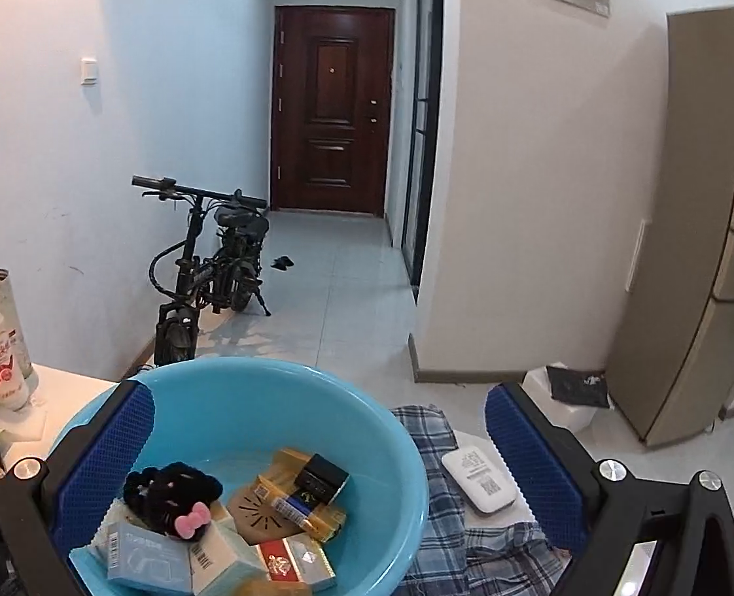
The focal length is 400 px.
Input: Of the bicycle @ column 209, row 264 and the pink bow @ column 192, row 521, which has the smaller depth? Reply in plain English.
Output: The pink bow is nearer the lens.
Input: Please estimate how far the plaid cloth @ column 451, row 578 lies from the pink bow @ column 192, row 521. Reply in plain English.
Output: I get 0.8 ft.
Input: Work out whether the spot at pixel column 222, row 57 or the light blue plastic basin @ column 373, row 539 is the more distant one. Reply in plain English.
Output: The spot at pixel column 222, row 57, I'd say.
